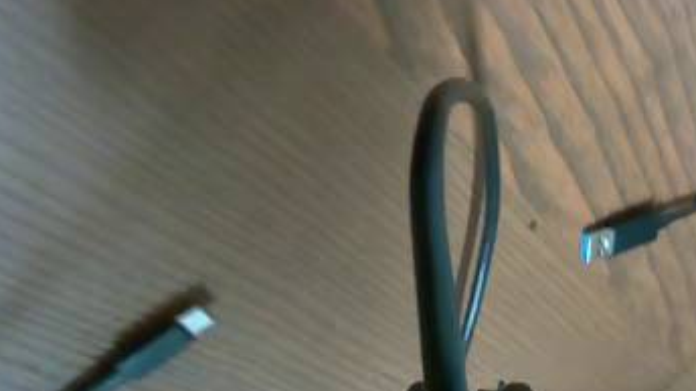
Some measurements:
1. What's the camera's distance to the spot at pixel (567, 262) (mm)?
262 millimetres
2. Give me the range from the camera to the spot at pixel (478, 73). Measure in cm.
20.0 centimetres
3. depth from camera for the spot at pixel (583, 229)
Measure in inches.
10.1 inches
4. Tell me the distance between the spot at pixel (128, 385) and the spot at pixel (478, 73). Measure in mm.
135 millimetres
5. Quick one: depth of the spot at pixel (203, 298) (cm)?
19.5 centimetres
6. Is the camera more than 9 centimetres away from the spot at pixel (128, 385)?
yes
